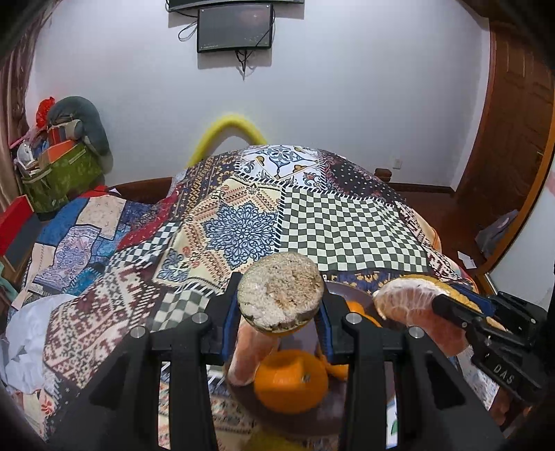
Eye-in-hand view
(1) Any idea how far pixel (114, 288) is from pixel (178, 95)?
1) 54.2 centimetres
2) 117.4 centimetres
Solution: 2
(2) Give the 3D distance separating pixel (389, 223) and pixel (438, 169).
1) 783.5 centimetres
2) 180.4 centimetres
3) 376.0 centimetres
4) 86.6 centimetres
Solution: 2
(3) How far is pixel (389, 223) from where the picture was taken?
1) 86.3 centimetres
2) 37.3 centimetres
3) 56.7 centimetres
4) 131.4 centimetres
Solution: 2
(4) Does pixel (249, 42) or pixel (438, 169) sit farther from the camera?
1) pixel (438, 169)
2) pixel (249, 42)
Solution: 1
(5) Report the depth value at pixel (178, 95).
1) 97.1 centimetres
2) 162.1 centimetres
Solution: 1
